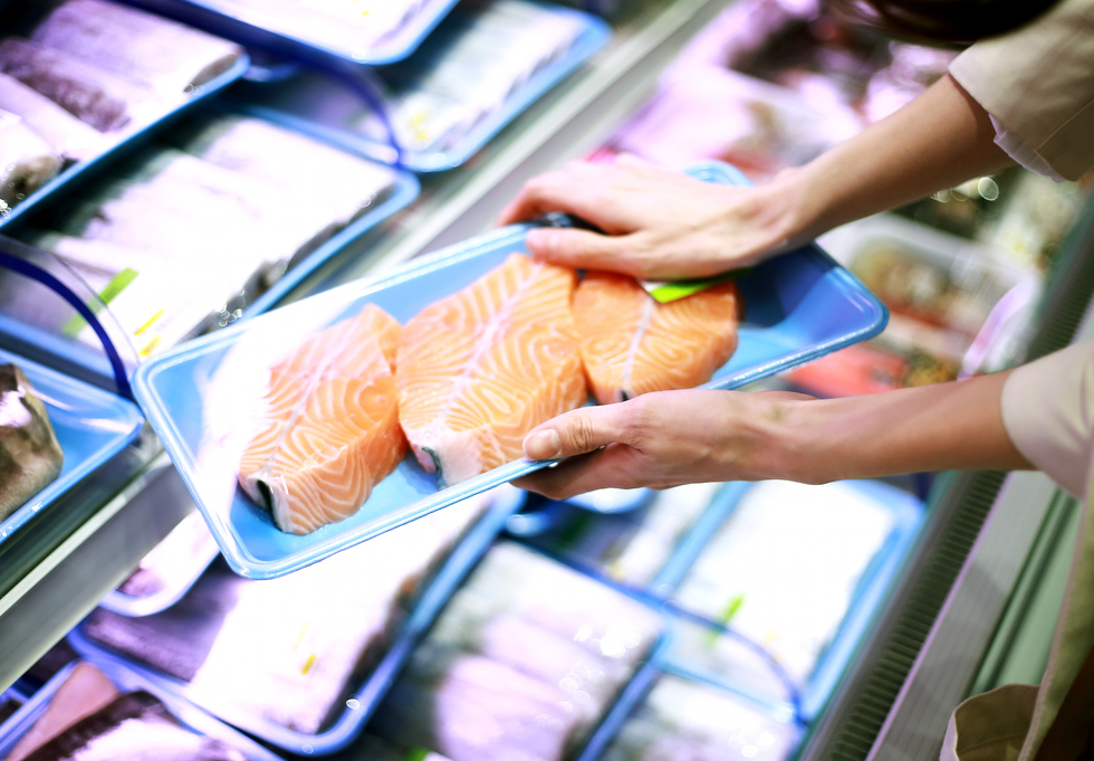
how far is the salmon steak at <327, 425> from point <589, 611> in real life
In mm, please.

244 mm

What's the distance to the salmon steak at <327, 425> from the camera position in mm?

554 mm

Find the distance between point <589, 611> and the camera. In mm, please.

707 mm

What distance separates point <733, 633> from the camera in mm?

719 mm

